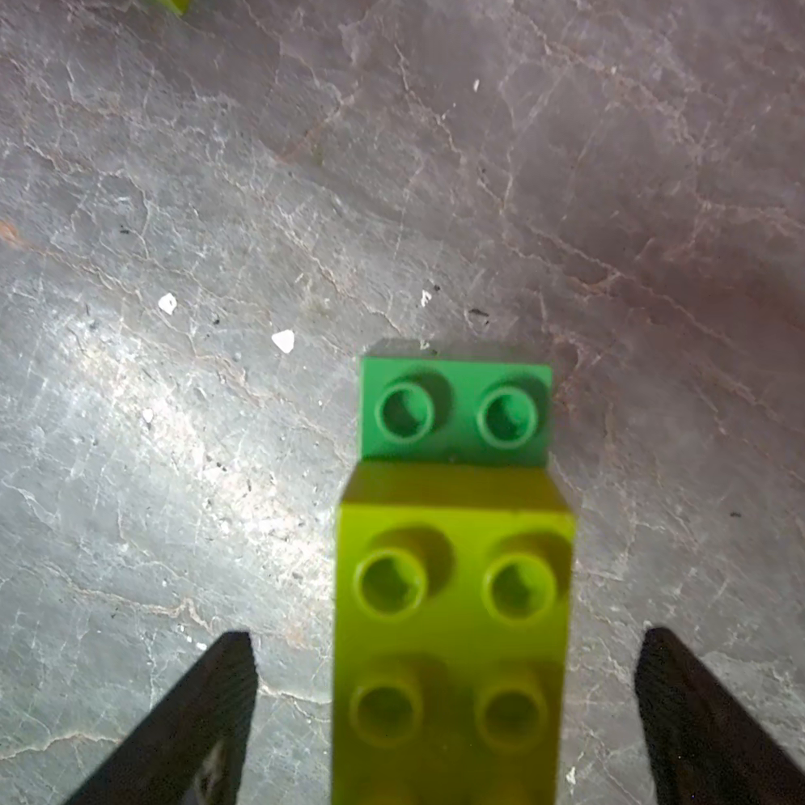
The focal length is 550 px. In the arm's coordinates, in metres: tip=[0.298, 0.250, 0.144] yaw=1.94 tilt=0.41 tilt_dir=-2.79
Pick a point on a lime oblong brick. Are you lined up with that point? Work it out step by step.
Lime oblong brick: at (458, 723)
Where the gripper would land: (444, 669)
Gap right in the image ≈ 0.002 m
Gap up in the image ≈ 0.007 m (measured in the arm's xy plane; from this camera angle, the point appears below the landing spot)
Image right, in the arm's axes = (cos(yaw), sin(yaw)) = (cos(1.94), sin(1.94)) = (-0.361, 0.933)
Image up, in the arm's axes = (-sin(yaw), cos(yaw)) = (-0.933, -0.361)
Move = gap right × image right + gap up × image up = 0.002 × (-0.361, 0.933) + 0.007 × (-0.933, -0.361) = (-0.007, -0.001) m
Target = tip + move = (0.298, 0.250) + (-0.007, -0.001) = (0.291, 0.249) m
Distance to move = √((-0.007)² + (-0.001)²) = 0.007 m
Lined up (within 0.02 m)? 0.007 < 0.02, so yes
